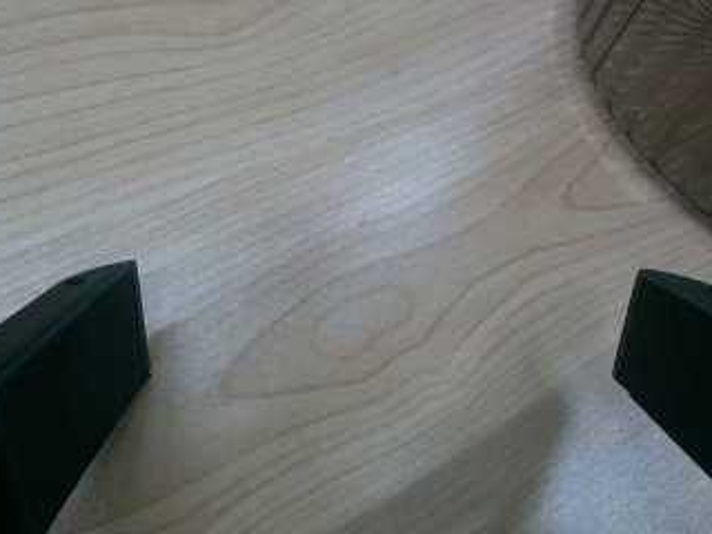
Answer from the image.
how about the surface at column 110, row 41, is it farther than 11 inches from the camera no
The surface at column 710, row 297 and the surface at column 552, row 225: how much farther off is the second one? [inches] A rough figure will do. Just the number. 2
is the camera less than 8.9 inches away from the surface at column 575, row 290 yes
